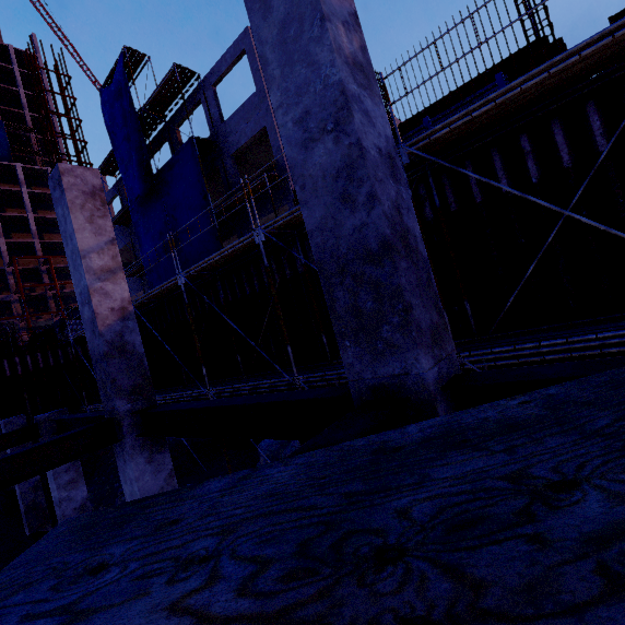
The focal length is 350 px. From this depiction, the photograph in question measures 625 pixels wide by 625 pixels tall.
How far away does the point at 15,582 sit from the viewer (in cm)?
124

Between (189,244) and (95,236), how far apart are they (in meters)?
14.0

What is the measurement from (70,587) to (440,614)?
116cm

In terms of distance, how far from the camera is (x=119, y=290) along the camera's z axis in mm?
5767

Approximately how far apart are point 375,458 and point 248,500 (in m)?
0.54

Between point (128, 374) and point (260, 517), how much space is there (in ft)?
17.0

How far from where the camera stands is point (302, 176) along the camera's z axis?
2.58 metres

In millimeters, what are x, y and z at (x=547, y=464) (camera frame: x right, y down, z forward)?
(731, 473, 1110)

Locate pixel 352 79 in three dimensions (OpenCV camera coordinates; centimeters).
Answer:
(27, -161, 239)

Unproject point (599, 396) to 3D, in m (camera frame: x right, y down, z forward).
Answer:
(1.21, 0.35, 1.51)

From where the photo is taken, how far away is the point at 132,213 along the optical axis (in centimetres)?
2237

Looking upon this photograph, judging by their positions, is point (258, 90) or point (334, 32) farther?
point (258, 90)

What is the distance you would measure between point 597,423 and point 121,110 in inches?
1049

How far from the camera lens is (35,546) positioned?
149cm

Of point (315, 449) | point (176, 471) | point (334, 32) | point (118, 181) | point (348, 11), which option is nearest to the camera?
point (315, 449)

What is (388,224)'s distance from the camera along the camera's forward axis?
2.30m

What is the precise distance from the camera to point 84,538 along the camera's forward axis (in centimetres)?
145

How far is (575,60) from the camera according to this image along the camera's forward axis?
16.7 ft

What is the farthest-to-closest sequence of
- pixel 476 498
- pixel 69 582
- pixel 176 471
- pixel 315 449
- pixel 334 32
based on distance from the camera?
pixel 176 471
pixel 334 32
pixel 315 449
pixel 69 582
pixel 476 498

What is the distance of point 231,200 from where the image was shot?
1690 centimetres

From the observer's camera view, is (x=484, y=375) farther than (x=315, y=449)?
Yes

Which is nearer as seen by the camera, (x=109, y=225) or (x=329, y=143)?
(x=329, y=143)

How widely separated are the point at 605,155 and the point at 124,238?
96.7ft
